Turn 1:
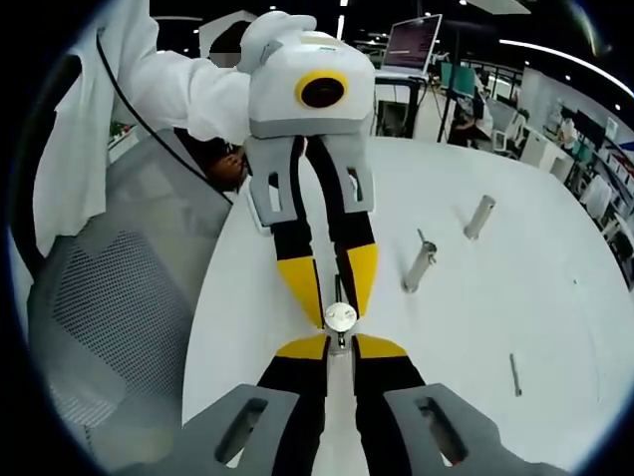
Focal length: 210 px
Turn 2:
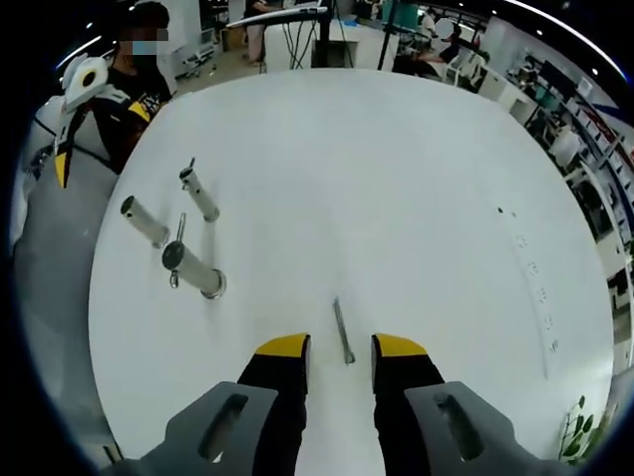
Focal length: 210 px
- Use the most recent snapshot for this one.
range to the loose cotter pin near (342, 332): 5.9 in
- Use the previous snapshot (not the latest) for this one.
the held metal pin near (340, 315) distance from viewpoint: 4.7 in
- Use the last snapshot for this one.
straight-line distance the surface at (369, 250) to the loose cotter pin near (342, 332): 2.9 in
